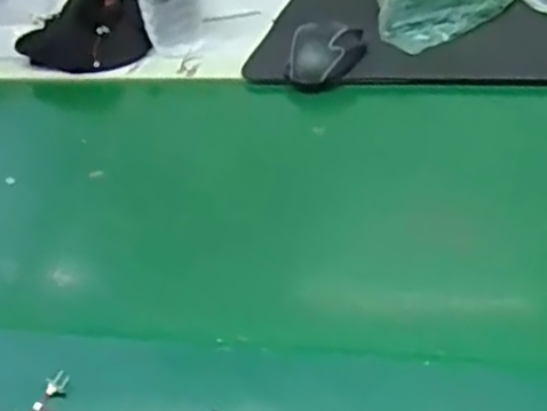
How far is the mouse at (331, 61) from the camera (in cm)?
81.3
